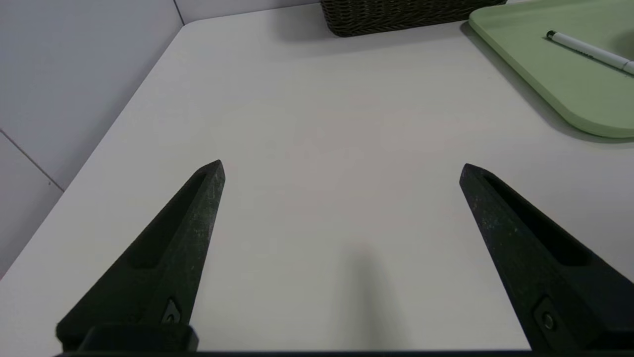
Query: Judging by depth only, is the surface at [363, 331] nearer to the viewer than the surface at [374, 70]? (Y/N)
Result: Y.
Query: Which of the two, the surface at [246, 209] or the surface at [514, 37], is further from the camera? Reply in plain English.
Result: Between the surface at [246, 209] and the surface at [514, 37], the more distant from the lens is the surface at [514, 37].
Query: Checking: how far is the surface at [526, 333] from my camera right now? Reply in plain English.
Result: As far as I can tell, the surface at [526, 333] is 8.4 cm from the camera.
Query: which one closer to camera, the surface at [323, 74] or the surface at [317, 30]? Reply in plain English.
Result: The nearer to the camera, of the surface at [323, 74] and the surface at [317, 30], is the surface at [323, 74].
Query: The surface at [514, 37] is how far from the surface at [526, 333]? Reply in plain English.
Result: The Euclidean distance from the surface at [526, 333] to the surface at [514, 37] measures 38.6 cm.
